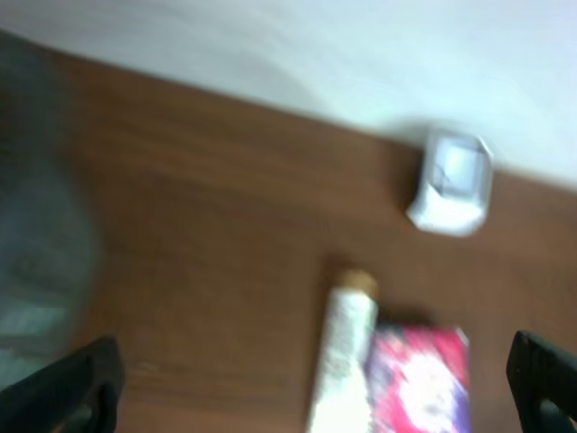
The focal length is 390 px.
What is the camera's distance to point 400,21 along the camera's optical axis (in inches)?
16.81

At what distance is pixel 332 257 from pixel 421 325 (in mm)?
153

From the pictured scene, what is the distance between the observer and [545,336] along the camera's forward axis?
0.540 m

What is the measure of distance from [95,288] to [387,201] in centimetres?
40.6

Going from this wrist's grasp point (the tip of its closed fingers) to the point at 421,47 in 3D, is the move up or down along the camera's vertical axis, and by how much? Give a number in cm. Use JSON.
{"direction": "up", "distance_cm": 23.5}

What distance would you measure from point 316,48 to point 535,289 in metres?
0.475

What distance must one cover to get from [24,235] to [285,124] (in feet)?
1.191

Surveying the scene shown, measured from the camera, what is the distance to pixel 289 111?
1.997 feet

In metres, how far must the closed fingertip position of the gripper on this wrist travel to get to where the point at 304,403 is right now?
0.420

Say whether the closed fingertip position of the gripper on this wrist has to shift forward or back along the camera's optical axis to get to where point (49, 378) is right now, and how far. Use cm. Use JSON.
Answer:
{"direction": "back", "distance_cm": 1.9}

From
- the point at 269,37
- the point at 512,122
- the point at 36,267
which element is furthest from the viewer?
the point at 512,122

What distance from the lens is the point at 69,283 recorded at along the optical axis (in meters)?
0.465

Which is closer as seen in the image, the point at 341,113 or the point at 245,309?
the point at 245,309

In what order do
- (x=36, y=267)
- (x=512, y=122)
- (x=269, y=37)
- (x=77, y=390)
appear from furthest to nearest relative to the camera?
(x=512, y=122), (x=269, y=37), (x=36, y=267), (x=77, y=390)

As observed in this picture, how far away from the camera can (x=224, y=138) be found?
576mm

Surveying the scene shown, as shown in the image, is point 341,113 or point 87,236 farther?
point 341,113

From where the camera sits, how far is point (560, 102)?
1.583ft

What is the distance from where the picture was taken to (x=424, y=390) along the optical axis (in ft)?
1.428

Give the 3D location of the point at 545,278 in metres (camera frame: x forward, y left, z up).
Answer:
(0.573, -0.399, -0.096)

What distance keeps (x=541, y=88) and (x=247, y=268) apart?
17.37 inches

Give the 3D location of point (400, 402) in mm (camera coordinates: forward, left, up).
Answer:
(430, -127, -210)

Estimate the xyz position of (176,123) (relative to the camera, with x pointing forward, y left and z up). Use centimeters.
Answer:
(57.3, 16.0, 13.4)

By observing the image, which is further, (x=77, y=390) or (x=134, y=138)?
(x=134, y=138)

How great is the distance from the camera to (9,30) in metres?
0.581

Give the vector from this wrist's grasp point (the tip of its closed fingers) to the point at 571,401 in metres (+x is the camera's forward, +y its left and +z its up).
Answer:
(-0.027, -0.046, -0.001)

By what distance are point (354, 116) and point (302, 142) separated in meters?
0.092

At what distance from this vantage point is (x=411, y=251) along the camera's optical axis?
0.557m
